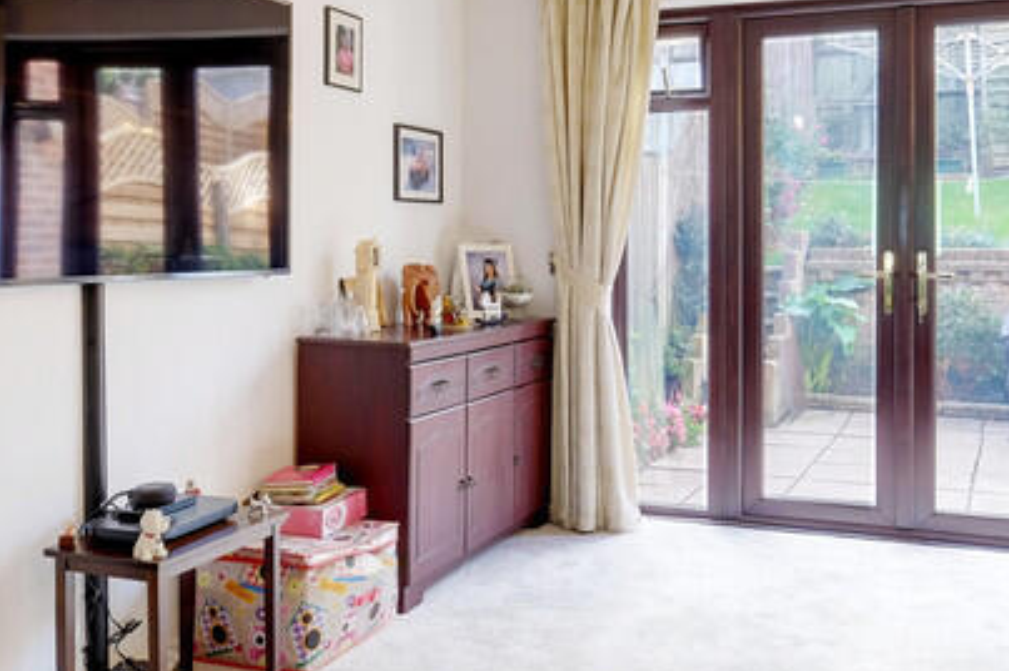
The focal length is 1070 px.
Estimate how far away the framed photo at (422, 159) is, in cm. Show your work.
Endpoints: (419, 126), (419, 203)
True size ≈ 30.5 cm
Size in the image = 203 - 126 = 77 px
Depth = focal length × true size / size in the image = 1070 × 30.5 / 77 = 423.8 cm
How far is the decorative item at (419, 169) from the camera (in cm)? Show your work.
Endpoints: (419, 126), (420, 203)
True size ≈ 30.7 cm
Size in the image = √((420 - 419)² + (203 - 126)²) = 77 px
Depth = focal length × true size / size in the image = 1070 × 30.7 / 77 = 426.6 cm
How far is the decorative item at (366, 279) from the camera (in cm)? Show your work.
Endpoints: (364, 238), (370, 332)
True size ≈ 32.8 cm
Size in the image = √((370 - 364)² + (332 - 238)²) = 94 px
Depth = focal length × true size / size in the image = 1070 × 32.8 / 94 = 373.4 cm
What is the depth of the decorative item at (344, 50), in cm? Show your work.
Endpoints: (344, 9), (344, 91)
True size ≈ 28.5 cm
Size in the image = 91 - 9 = 82 px
Depth = focal length × true size / size in the image = 1070 × 28.5 / 82 = 371.9 cm
